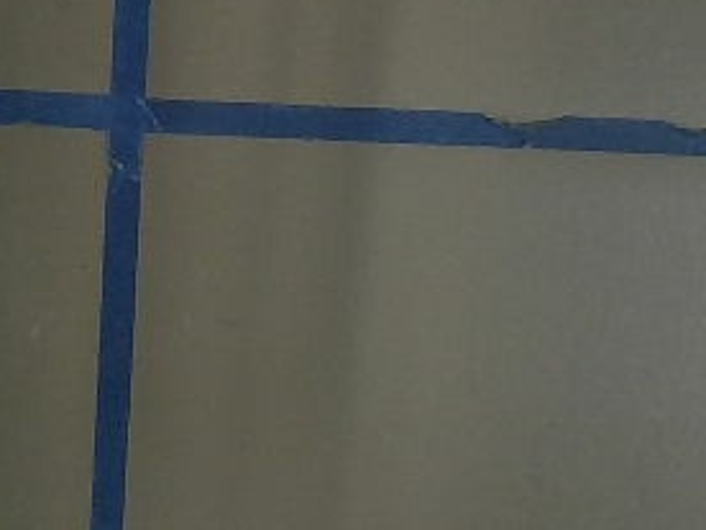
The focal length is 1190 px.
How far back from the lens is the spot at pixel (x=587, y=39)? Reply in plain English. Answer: Relative to the camera, the spot at pixel (x=587, y=39) sits at a depth of 34 cm.
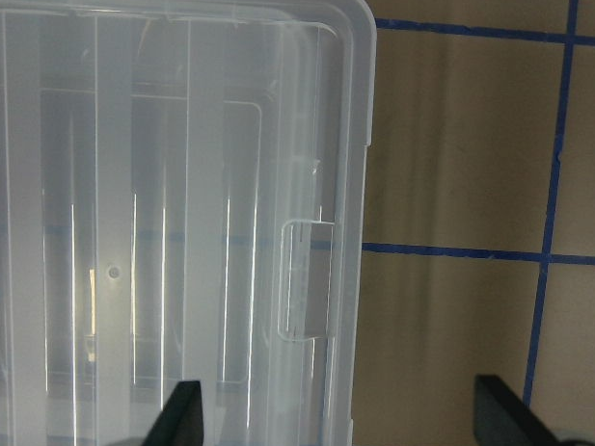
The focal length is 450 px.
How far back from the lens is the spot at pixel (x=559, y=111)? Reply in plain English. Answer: Relative to the camera, the spot at pixel (x=559, y=111) sits at a depth of 48 cm.
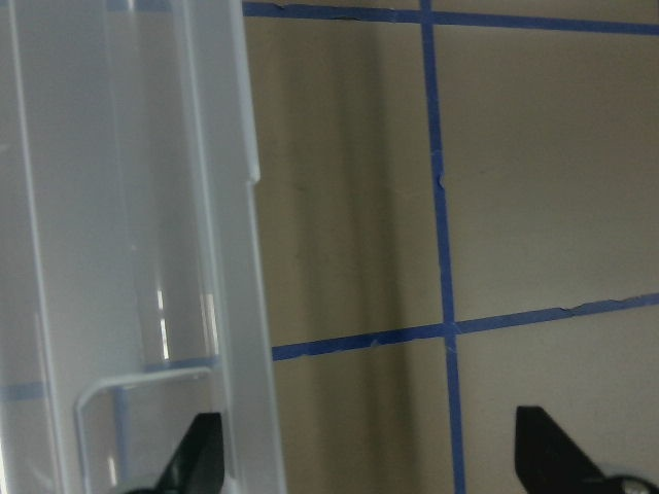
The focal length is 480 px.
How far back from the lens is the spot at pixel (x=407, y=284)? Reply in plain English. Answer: Relative to the camera, the spot at pixel (x=407, y=284) sits at a depth of 35 cm.
